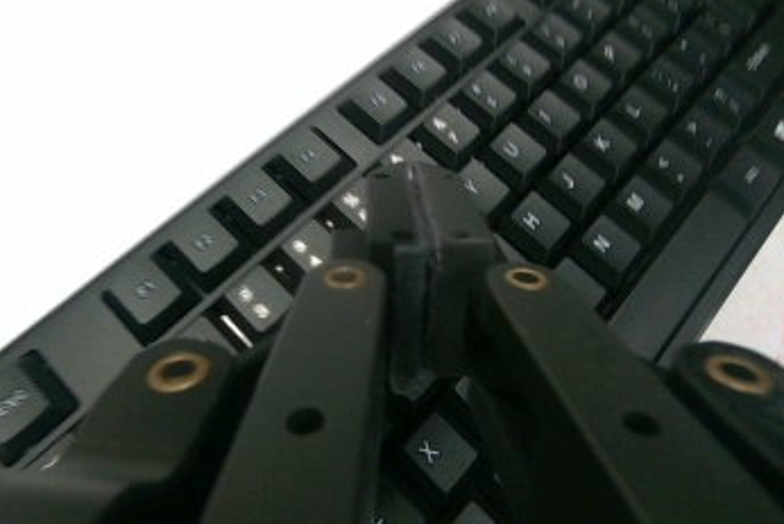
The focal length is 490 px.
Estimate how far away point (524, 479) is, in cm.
6.7
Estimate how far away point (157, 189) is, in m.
0.16
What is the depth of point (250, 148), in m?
0.17
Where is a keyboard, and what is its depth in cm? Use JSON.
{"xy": [628, 107], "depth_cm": 15.7}
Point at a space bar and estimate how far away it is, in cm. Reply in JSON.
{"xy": [655, 307], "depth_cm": 13.5}
